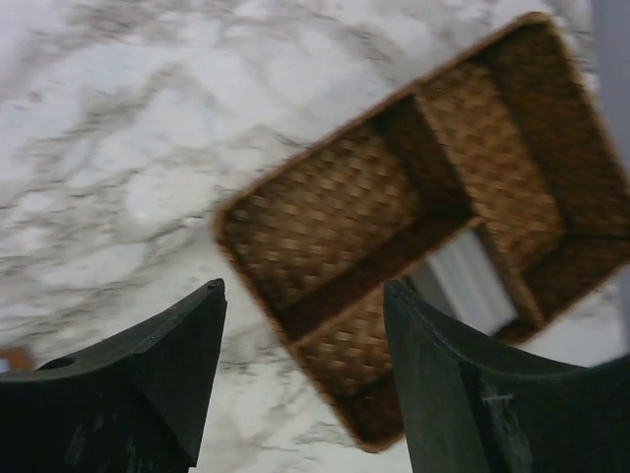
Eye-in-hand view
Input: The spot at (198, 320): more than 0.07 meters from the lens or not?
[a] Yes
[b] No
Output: a
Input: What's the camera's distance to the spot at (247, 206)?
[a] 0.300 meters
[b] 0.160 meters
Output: a
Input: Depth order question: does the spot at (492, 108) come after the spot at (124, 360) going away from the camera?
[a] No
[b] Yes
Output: b
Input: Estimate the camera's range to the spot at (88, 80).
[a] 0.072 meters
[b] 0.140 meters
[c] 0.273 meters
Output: c
